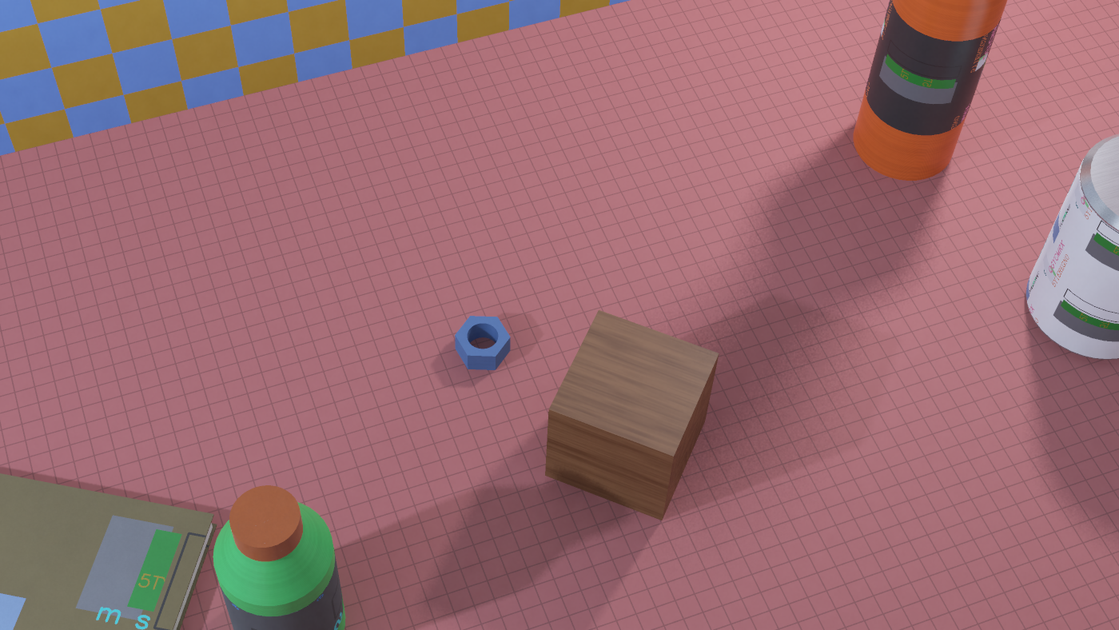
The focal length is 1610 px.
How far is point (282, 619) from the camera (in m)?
0.713
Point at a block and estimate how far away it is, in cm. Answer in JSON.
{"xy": [629, 414], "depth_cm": 77.5}
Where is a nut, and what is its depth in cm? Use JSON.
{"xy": [478, 331], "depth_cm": 87.0}
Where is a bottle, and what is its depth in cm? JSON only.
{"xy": [278, 565], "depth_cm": 69.4}
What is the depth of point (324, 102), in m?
0.971
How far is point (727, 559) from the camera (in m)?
0.804
